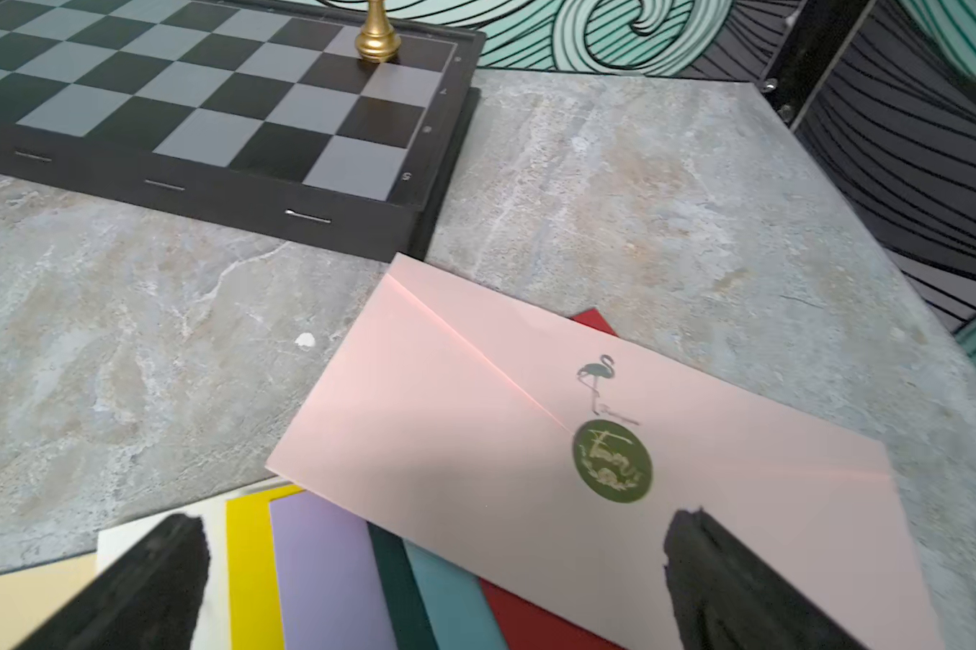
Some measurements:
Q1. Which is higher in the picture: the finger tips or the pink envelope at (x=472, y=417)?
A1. The pink envelope at (x=472, y=417).

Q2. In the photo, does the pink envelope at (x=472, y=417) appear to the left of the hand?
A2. No.

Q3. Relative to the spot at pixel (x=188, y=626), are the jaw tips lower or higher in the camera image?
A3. Higher.

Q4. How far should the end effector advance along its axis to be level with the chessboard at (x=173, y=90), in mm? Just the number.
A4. 231

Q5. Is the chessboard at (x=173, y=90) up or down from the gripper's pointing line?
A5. up

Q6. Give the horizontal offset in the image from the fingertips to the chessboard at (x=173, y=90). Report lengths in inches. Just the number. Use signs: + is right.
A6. -6.0

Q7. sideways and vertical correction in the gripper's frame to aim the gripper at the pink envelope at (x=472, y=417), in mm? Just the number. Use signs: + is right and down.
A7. (16, 46)

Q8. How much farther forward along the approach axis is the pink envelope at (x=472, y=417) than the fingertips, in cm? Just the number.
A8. 8.0

